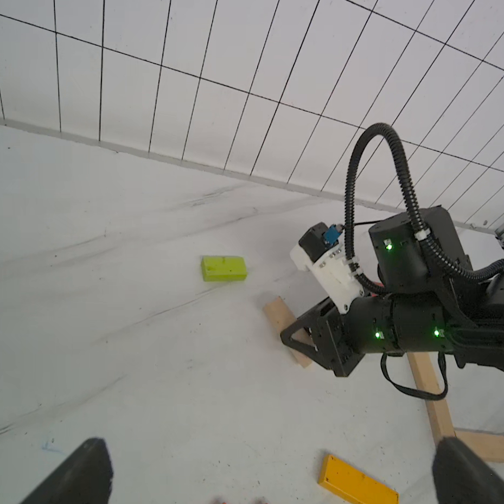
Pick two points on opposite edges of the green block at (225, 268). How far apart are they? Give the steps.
Real span ≈ 6.2 cm
Endpoints: (201, 268), (246, 268)
Span in pixels = 246 − 201 = 45 px
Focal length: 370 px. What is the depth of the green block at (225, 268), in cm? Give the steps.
Depth = focal length × real span / span in pixels = 370 × 6.2 / 45 = 51.0 cm
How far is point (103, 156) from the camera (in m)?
0.559
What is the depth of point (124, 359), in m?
0.399
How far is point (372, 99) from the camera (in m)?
0.607
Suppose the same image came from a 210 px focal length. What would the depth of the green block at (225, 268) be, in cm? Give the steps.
Depth = focal length × real span / span in pixels = 210 × 6.2 / 45 = 28.9 cm
